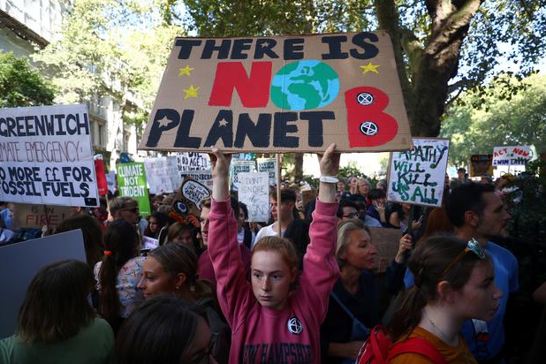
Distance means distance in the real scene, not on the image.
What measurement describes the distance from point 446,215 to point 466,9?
18.6ft

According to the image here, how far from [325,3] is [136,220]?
10.4 meters

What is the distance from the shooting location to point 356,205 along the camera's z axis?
18.2 ft

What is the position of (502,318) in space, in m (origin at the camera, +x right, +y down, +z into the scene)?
(1.47, 0.87, 2.64)

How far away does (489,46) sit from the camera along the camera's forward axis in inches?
509

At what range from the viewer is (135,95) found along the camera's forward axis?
4382cm

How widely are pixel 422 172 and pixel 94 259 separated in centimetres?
359

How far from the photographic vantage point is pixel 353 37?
2864 mm

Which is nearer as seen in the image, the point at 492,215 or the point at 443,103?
the point at 492,215

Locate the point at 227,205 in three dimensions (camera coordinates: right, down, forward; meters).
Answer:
(-0.25, 0.13, 2.25)

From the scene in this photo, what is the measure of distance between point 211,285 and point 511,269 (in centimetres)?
211

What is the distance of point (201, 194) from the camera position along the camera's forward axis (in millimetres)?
5812

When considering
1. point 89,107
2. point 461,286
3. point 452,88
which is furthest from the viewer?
point 89,107

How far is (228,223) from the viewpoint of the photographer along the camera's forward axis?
2241 millimetres

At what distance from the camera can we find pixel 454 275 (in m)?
1.88

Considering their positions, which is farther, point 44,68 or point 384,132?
point 44,68

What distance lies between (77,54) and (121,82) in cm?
431

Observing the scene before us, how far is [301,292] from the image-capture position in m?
2.21

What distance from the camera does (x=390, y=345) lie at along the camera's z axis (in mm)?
1776

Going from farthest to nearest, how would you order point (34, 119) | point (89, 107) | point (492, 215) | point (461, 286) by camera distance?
point (89, 107)
point (34, 119)
point (492, 215)
point (461, 286)

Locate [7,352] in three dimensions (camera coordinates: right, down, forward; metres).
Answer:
(-1.16, 0.74, 1.81)

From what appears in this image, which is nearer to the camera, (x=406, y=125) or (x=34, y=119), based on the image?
(x=406, y=125)

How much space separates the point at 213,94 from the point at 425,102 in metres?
6.55
